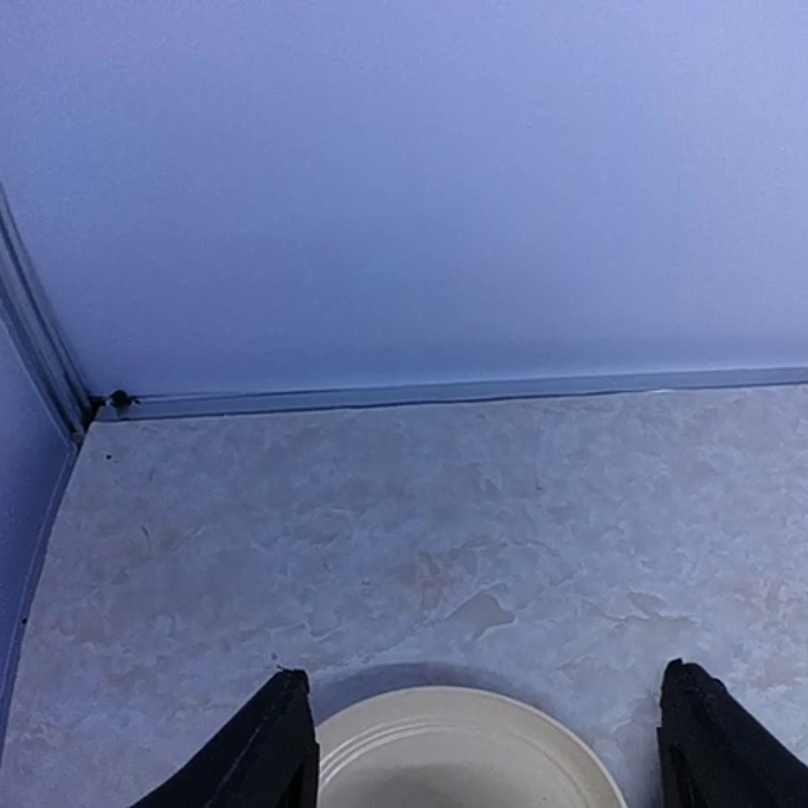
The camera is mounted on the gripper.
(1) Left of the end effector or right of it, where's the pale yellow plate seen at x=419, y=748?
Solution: left
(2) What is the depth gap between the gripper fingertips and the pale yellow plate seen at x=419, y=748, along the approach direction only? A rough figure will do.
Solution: approximately 12 cm
